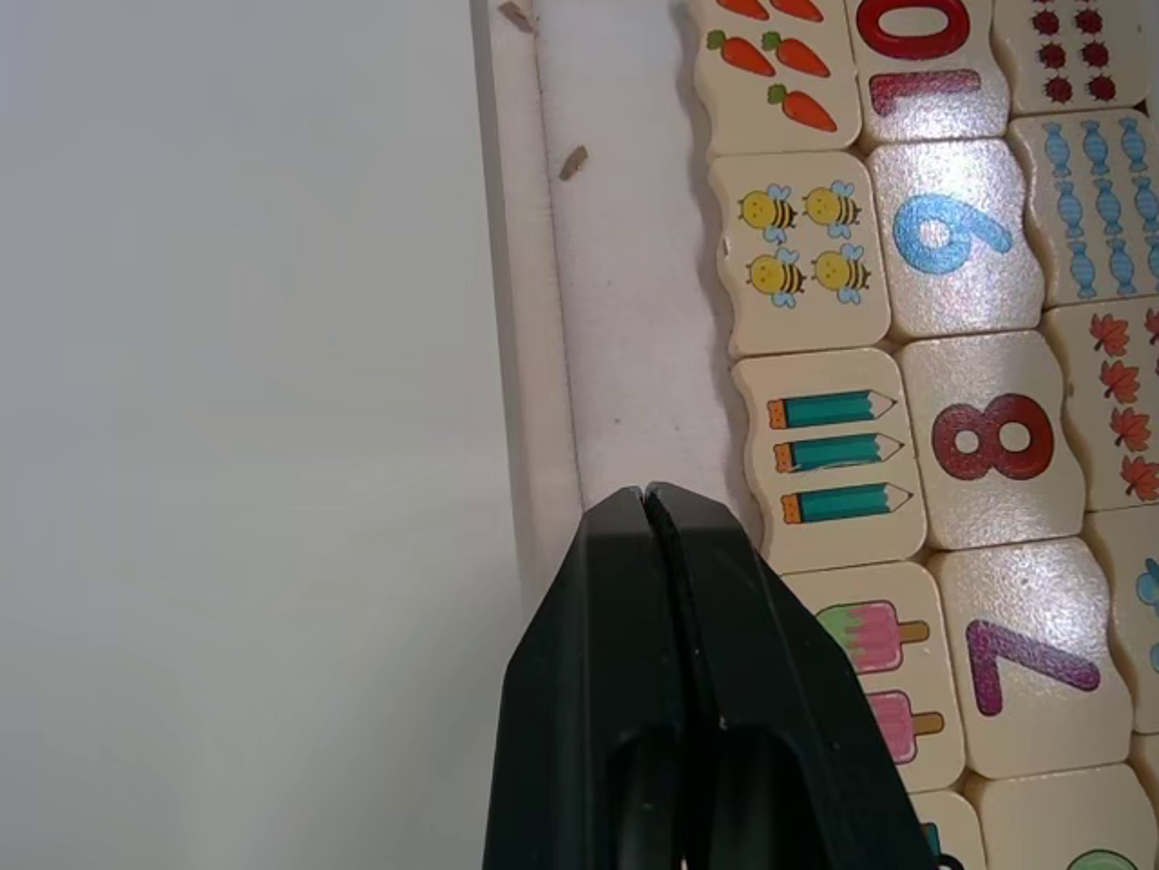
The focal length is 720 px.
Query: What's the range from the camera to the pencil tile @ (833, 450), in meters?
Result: 0.117 m, roughly.
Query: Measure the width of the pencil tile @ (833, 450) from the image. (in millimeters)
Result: Just about 28 mm.
